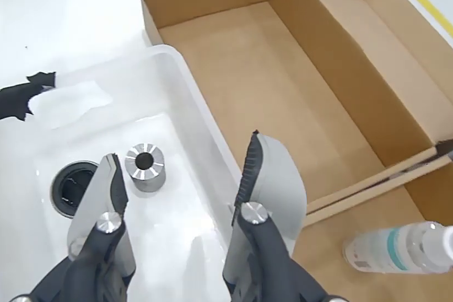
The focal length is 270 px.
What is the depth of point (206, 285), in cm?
26.0
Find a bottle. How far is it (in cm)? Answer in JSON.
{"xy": [420, 247], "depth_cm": 18.0}
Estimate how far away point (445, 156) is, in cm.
24.3
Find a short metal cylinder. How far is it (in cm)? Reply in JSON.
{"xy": [146, 166], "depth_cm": 25.7}
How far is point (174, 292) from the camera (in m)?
0.257
